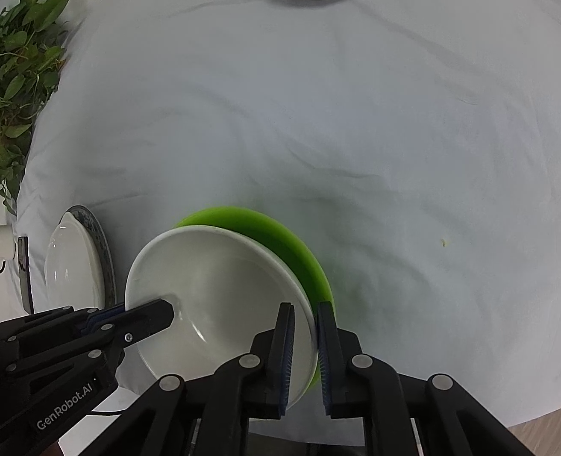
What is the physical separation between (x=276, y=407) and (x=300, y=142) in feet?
0.584

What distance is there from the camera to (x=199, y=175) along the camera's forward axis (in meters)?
0.226

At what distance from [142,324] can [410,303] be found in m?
0.178

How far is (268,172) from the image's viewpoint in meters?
0.203

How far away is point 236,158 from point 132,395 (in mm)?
313

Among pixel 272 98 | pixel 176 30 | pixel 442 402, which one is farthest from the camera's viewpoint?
pixel 176 30

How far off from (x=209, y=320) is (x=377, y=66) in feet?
0.754

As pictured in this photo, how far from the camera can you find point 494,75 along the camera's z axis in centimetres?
14.1

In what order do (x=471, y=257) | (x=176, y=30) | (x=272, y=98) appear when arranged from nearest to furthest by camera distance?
(x=471, y=257)
(x=272, y=98)
(x=176, y=30)

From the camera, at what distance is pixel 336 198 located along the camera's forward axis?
0.185m

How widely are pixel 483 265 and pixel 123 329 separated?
0.794 ft

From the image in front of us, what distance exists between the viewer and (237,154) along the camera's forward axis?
0.701 ft

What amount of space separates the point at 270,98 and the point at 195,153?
0.083 meters

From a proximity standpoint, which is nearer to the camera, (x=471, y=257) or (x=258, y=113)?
(x=471, y=257)

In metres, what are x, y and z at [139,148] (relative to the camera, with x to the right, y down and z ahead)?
(-0.162, -0.091, 0.260)

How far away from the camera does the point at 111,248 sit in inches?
10.57

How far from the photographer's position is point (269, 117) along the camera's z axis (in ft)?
0.675

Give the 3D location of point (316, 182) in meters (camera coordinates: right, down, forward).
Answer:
(0.026, -0.034, 0.190)

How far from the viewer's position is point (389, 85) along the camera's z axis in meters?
0.174

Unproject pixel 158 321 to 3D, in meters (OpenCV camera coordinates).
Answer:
(-0.077, 0.057, 0.145)

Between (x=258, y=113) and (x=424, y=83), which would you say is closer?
(x=424, y=83)

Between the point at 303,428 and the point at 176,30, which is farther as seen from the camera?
the point at 176,30

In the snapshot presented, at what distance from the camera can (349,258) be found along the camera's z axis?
7.07 inches
